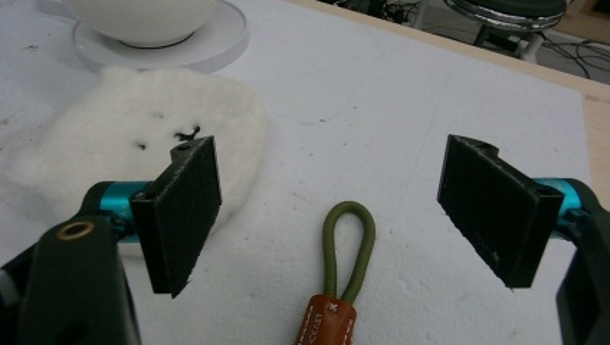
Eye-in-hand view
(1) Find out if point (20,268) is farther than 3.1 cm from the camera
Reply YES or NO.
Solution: YES
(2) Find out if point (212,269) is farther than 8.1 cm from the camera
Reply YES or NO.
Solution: YES
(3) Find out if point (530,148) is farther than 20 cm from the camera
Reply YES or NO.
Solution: YES
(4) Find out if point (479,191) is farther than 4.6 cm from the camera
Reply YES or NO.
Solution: YES
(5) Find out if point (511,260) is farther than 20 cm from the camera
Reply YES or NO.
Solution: NO
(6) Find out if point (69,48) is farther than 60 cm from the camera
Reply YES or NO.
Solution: NO
